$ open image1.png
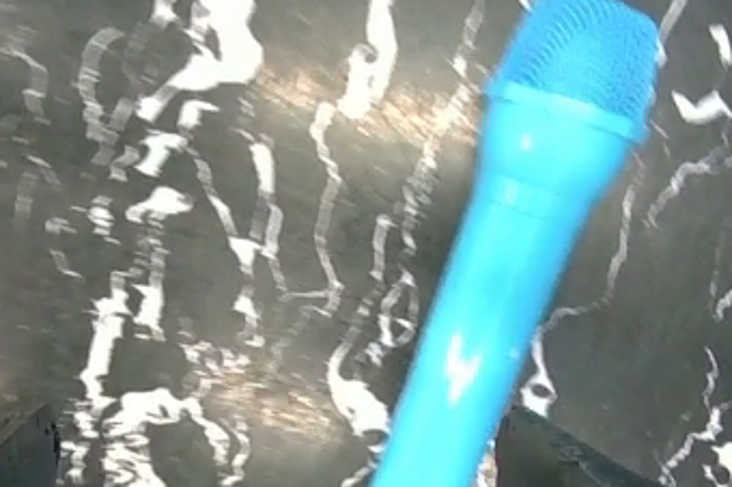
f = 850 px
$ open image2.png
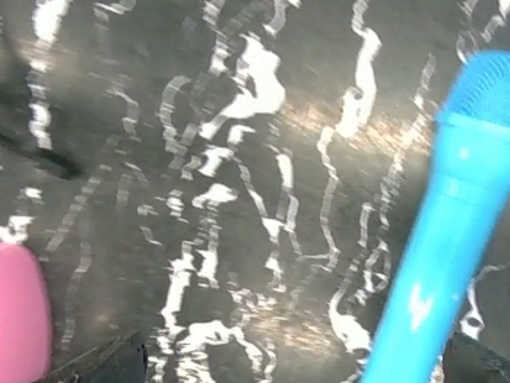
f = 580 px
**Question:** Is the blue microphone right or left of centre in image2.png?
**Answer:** Right

